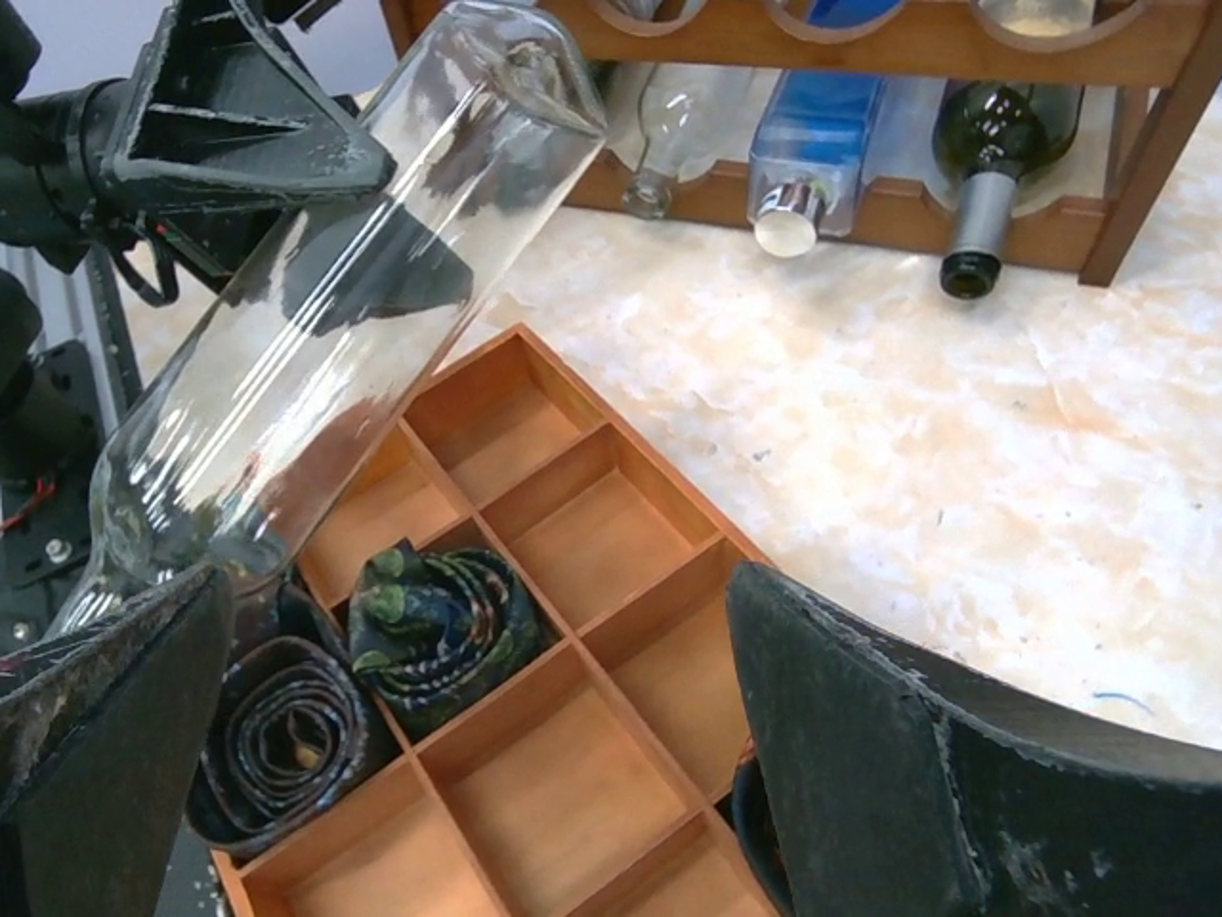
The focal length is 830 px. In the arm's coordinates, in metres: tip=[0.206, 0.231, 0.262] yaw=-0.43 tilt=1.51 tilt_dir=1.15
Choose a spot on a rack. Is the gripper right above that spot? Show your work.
Rack: at (1158, 48)
Going straight down, the gripper lands at: (594, 861)
Gap right in the picture: about 0.281 m
Gap up in the picture: about 0.291 m
Picture right, in the arm's axes = (cos(yaw), sin(yaw)) = (cos(-0.43), sin(-0.43)) = (0.909, -0.417)
Picture up, in the arm's axes = (-sin(yaw), cos(yaw)) = (0.417, 0.909)
Move = gap right * picture right + gap up * picture up = 0.281 * (0.909, -0.417) + 0.291 * (0.417, 0.909) = (0.377, 0.147) m
New position = tip + move = (0.206, 0.231) + (0.377, 0.147) = (0.583, 0.378) m
Length of the move = sqrt(0.377^2 + 0.147^2) = 0.405 m
Lined up (within 0.02 m)? 0.405 >= 0.02, so no
